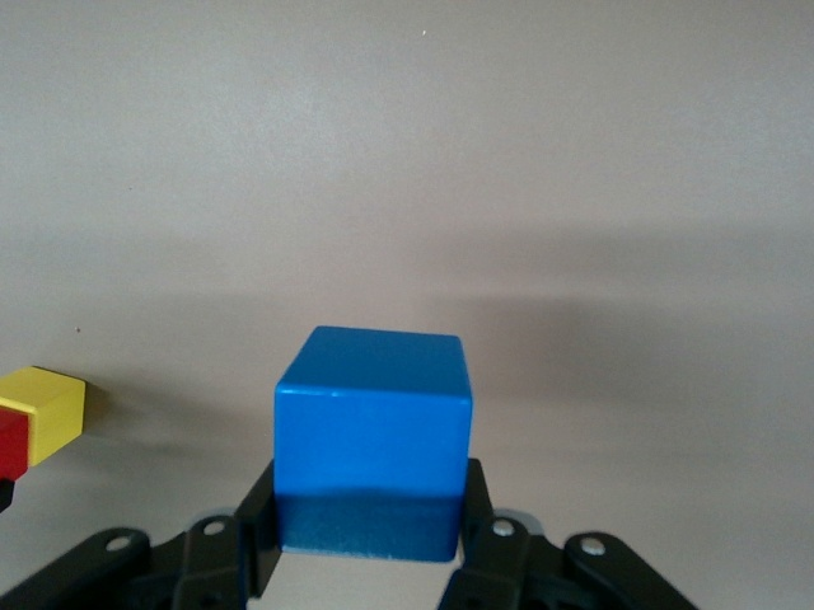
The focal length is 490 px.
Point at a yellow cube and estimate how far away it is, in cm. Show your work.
Position in the image: (52, 397)
Endpoints: (29, 368), (66, 443)
Apparent size = sqrt((66 - 29)^2 + (443 - 368)^2) = 84 px
Actual size ≈ 6.6 cm
Distance = focal length * actual size / apparent size = 490 * 6.6 / 84 = 38.5 cm
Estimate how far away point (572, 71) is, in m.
0.297
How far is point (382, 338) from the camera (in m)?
0.167
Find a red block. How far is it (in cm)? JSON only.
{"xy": [13, 422], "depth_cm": 32.6}
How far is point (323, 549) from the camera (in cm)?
13.7
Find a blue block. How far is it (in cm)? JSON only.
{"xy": [372, 403], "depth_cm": 12.9}
